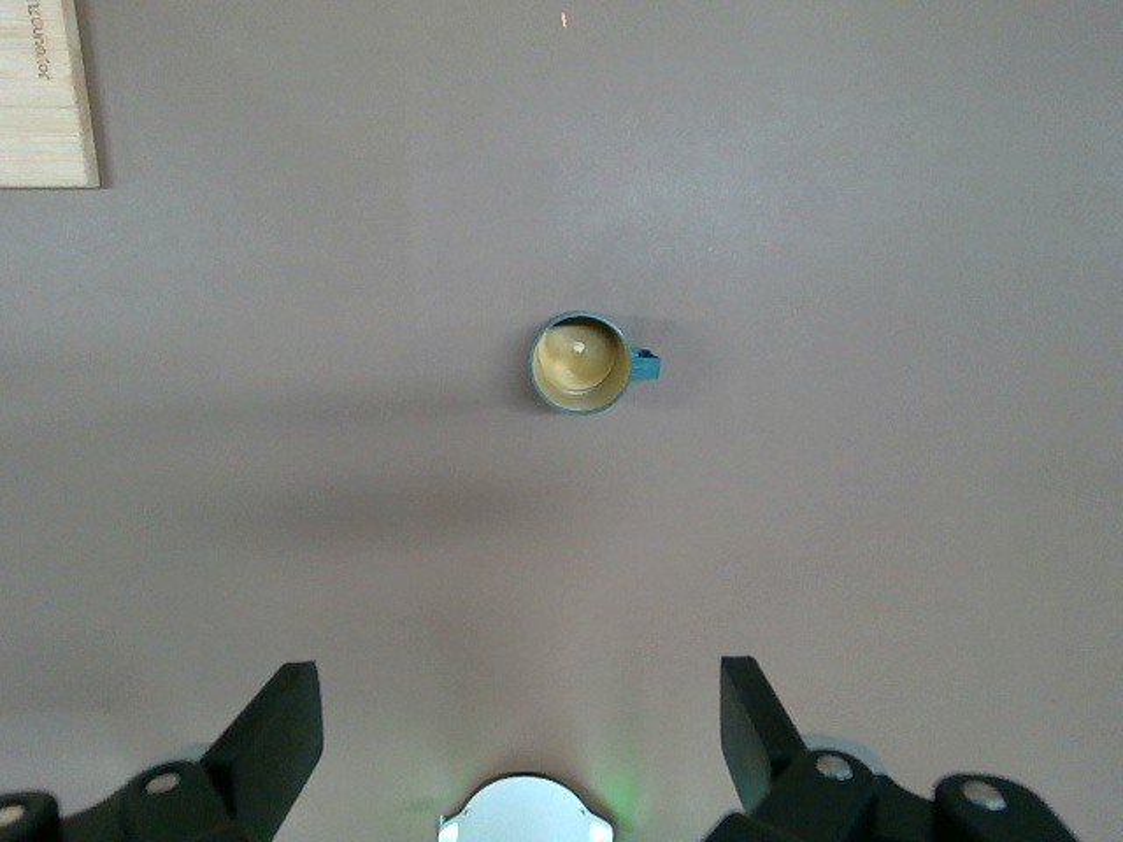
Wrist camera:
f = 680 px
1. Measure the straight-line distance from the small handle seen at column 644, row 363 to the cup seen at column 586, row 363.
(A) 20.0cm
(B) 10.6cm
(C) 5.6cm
(C)
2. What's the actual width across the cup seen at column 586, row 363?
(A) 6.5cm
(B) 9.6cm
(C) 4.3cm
(B)
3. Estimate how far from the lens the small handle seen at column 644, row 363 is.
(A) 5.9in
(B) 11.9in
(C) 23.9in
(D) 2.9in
(C)
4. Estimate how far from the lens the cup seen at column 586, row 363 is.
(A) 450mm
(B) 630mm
(B)
